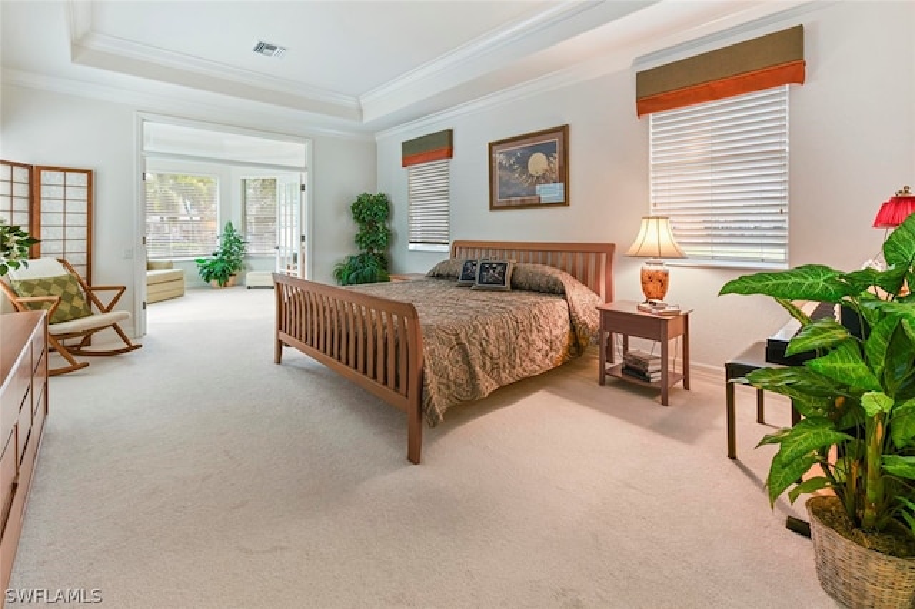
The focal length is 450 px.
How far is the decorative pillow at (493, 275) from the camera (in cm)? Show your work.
Edges: (475, 275), (511, 275)
True size ≈ 32.9 cm
Apparent size = 511 - 475 = 36 px
Depth = focal length · true size / apparent size = 450 · 32.9 / 36 = 411.2 cm
